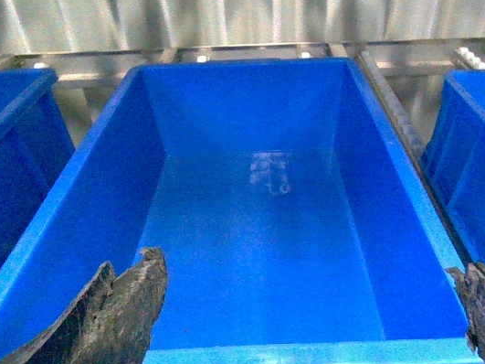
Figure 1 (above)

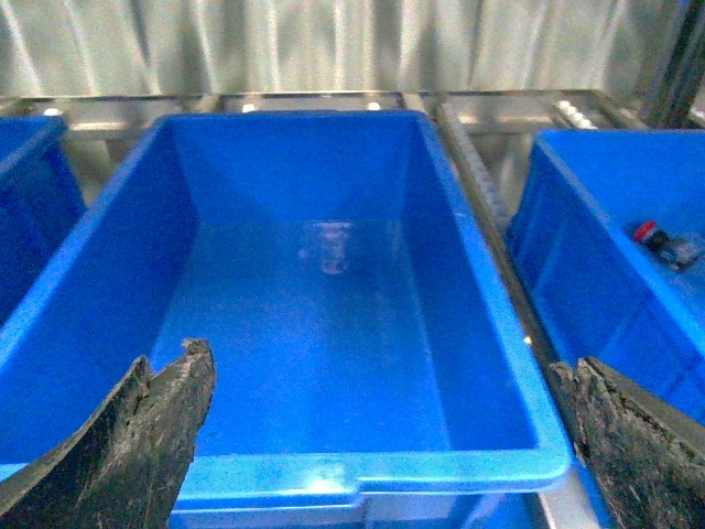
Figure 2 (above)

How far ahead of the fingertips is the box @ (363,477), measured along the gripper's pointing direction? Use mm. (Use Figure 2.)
63 millimeters.
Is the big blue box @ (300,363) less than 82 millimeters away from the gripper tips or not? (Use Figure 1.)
No.
